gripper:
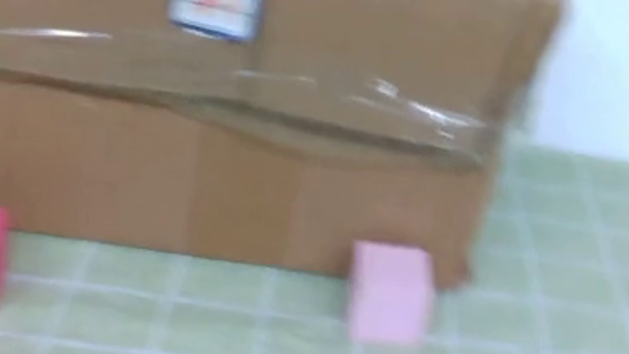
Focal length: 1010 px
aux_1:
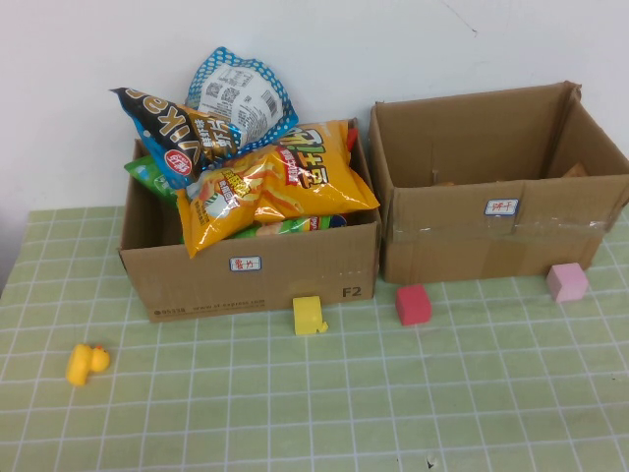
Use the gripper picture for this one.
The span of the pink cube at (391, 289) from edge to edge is 4 centimetres.
